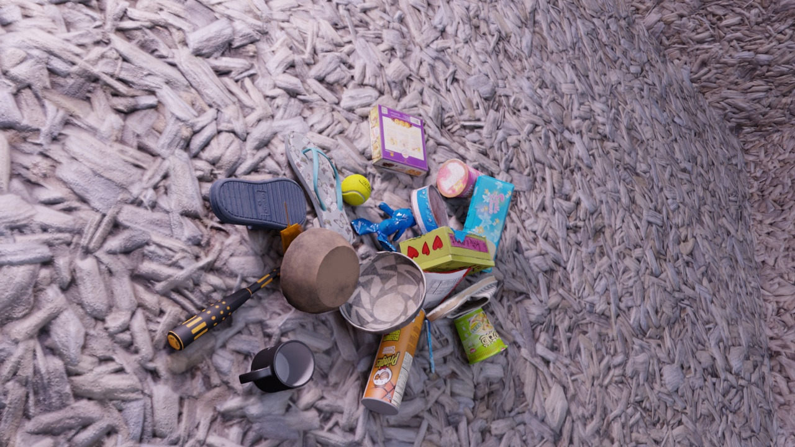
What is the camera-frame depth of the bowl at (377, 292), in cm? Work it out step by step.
Edge pixels: (406, 255), (368, 332)
Physical size parallel to the image plane ≈ 17.1 cm
Size in pixels = sqrt((406 - 368)^2 + (332 - 255)^2) = 86 px
Focal length ≈ 570 px
Distance from the camera = focal length * physical size / size in pixels = 570 * 17.1 / 86 = 113.3 cm
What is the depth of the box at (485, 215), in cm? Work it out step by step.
Edge pixels: (512, 183), (494, 246)
Physical size parallel to the image plane ≈ 16.3 cm
Size in pixels = sqrt((512 - 494)^2 + (246 - 183)^2) = 66 px
Distance from the camera = focal length * physical size / size in pixels = 570 * 16.3 / 66 = 140.8 cm
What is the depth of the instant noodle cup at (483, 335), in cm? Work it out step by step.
Edge pixels: (468, 312), (489, 357)
Physical size parallel to the image plane ≈ 11.4 cm
Size in pixels = sqrt((489 - 468)^2 + (357 - 312)^2) = 50 px
Distance from the camera = focal length * physical size / size in pixels = 570 * 11.4 / 50 = 130.0 cm
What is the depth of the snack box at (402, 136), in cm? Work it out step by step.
Edge pixels: (396, 110), (396, 172)
Physical size parallel to the image plane ≈ 14.9 cm
Size in pixels = 172 - 110 = 62 px
Distance from the camera = focal length * physical size / size in pixels = 570 * 14.9 / 62 = 137.0 cm
